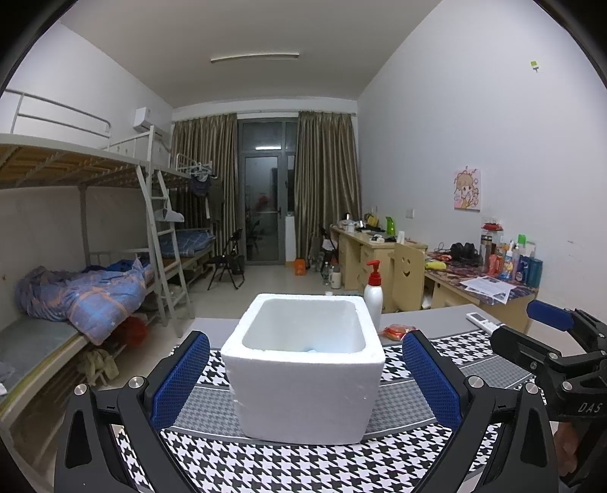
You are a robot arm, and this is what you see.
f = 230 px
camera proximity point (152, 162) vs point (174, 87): point (152, 162)
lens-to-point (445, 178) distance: 5.0 ft
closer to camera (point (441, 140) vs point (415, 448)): point (415, 448)
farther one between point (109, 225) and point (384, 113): point (384, 113)
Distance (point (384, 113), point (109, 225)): 11.9 ft
